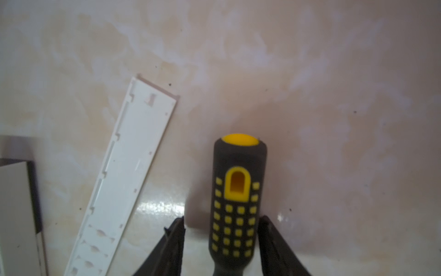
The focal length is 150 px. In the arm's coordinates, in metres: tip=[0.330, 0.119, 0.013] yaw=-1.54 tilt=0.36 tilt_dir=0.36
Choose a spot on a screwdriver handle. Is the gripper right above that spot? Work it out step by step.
Screwdriver handle: pixel (238, 203)
Spot straight below the gripper: (217, 226)
Error right in the picture ≈ 0.012 m
Error up in the picture ≈ 0.026 m
Picture right, in the arm's axes = (cos(yaw), sin(yaw)) = (cos(-1.54), sin(-1.54)) = (0.031, -1.000)
Picture up, in the arm's axes = (-sin(yaw), cos(yaw)) = (1.000, 0.031)
Move = error right · picture right + error up · picture up = 0.012 · (0.031, -1.000) + 0.026 · (1.000, 0.031) = (0.026, -0.011) m
Goal = tip + move = (0.330, 0.119) + (0.026, -0.011) = (0.356, 0.108) m
Length of the move = √(0.026² + (-0.011)²) = 0.028 m
Lined up (within 0.02 m)? 0.028 ≥ 0.02, so no
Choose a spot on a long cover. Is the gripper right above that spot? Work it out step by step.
Long cover: pixel (126, 178)
Spot straight below the gripper: (217, 226)
Error right in the picture ≈ -0.060 m
Error up in the picture ≈ 0.025 m
Picture right, in the arm's axes = (cos(yaw), sin(yaw)) = (cos(-1.54), sin(-1.54)) = (0.031, -1.000)
Picture up, in the arm's axes = (-sin(yaw), cos(yaw)) = (1.000, 0.031)
Move = error right · picture right + error up · picture up = -0.060 · (0.031, -1.000) + 0.025 · (1.000, 0.031) = (0.023, 0.061) m
Goal = tip + move = (0.330, 0.119) + (0.023, 0.061) = (0.353, 0.180) m
Length of the move = √(0.023² + 0.061²) = 0.065 m
Lined up (within 0.02 m)? 0.065 ≥ 0.02, so no
